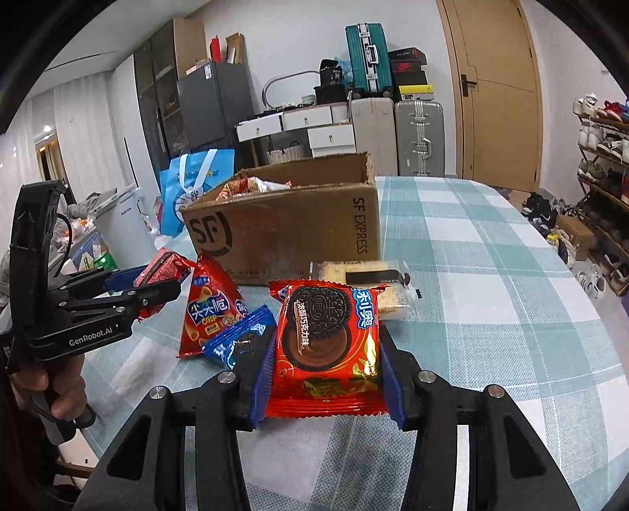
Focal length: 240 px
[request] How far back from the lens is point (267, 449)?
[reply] 123 millimetres
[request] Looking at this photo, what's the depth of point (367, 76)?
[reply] 1354 millimetres
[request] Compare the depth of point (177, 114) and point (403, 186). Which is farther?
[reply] point (177, 114)
